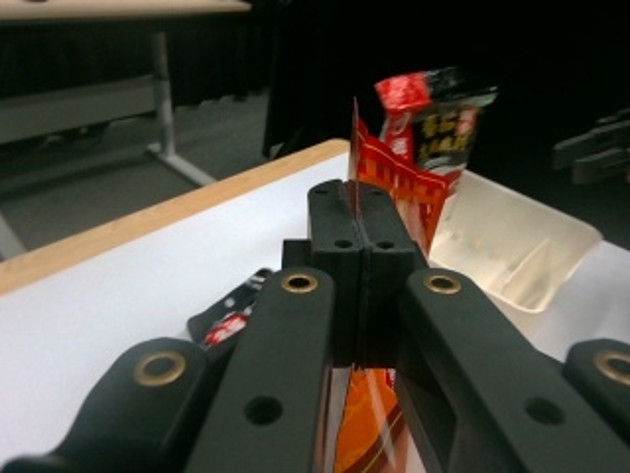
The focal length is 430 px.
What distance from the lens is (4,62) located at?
5.561 feet

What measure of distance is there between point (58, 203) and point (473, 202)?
5.495 ft

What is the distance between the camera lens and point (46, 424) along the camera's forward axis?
310mm

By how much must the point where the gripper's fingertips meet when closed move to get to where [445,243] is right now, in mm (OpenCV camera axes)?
(165, 14, 448)

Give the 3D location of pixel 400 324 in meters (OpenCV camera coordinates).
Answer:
(0.017, 0.018, 0.086)

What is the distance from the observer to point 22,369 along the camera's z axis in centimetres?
34.4

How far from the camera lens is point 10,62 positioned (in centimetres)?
171.3

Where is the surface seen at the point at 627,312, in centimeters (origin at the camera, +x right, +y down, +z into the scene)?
(36.3, 8.8, 49.1)

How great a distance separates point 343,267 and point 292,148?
68.39 inches

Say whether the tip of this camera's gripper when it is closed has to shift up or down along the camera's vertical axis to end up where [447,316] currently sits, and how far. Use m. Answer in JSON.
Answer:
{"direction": "down", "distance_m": 0.017}

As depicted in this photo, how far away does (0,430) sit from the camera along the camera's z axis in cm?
30.3

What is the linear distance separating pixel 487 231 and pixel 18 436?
508 mm

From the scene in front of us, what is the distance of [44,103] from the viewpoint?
157.3cm

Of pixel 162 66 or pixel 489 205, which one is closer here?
pixel 489 205

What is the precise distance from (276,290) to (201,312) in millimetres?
335

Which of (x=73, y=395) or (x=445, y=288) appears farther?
(x=73, y=395)

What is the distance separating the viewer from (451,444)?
65 mm

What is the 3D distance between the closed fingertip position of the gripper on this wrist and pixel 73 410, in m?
0.32

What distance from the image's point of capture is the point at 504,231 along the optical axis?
1.705 feet

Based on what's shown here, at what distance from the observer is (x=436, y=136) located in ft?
1.57

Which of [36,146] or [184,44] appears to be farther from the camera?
[184,44]

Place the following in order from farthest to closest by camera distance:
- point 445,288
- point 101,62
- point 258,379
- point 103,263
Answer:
point 101,62 > point 103,263 > point 445,288 > point 258,379

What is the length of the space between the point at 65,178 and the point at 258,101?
138.5cm

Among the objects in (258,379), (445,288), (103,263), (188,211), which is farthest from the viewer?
(188,211)

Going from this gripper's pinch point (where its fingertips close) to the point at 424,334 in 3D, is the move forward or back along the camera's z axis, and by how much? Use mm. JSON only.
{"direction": "back", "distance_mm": 39}

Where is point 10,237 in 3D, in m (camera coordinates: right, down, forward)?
(-1.032, 0.003, 1.444)

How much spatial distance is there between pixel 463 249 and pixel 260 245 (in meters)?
0.26
